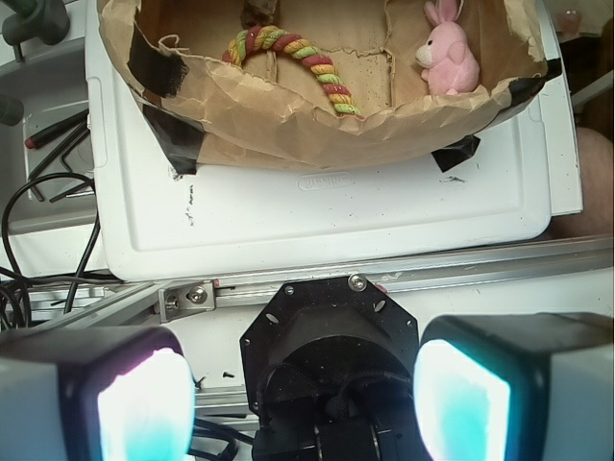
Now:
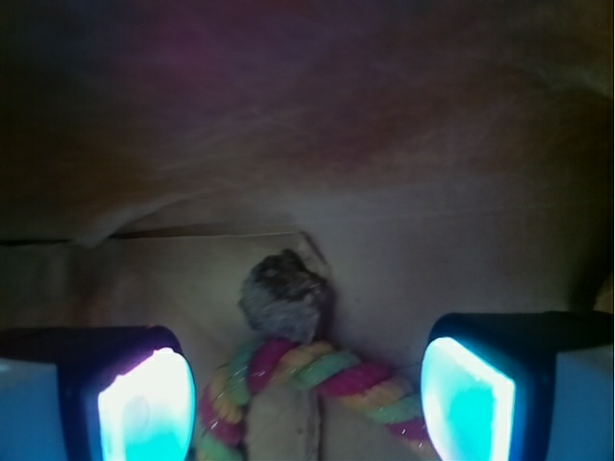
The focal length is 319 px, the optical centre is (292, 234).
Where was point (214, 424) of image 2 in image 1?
[229, 63]
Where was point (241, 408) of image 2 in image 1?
[239, 63]
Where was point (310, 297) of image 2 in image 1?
[268, 8]
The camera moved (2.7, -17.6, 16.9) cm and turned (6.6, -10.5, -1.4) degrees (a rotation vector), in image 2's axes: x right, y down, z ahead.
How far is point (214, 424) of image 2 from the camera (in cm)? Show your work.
In image 1: (229, 63)
Lens distortion: too large to triangulate
Depth ~ 10.6 cm
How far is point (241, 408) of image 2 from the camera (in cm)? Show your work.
In image 1: (239, 63)
Lens distortion: small
Without the rotation = (239, 63) rotated by (-6.6, 10.5, 1.4) degrees = (303, 109)
Disparity in y = 109 - 408 = -299 px
Pixels from centre = 109 - 234 = -125 px
Depth = (focal length * move down - pixels from centre * move ahead) / disparity = (319 * (-17.6) - (-125) * 16.9) / (-299) = (-5614.4 - (-2112.5)) / (-299) = -3501.9 / (-299) = 11.7 cm
